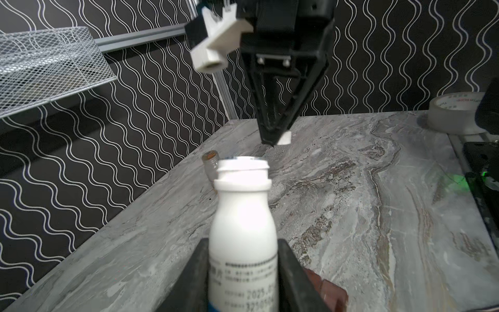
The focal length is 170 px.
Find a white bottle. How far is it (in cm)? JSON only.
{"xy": [243, 288], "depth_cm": 6.9}
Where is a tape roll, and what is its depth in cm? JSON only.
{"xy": [446, 121], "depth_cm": 36.0}
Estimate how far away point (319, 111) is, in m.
0.661
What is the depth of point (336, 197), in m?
0.327
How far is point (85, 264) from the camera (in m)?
0.386
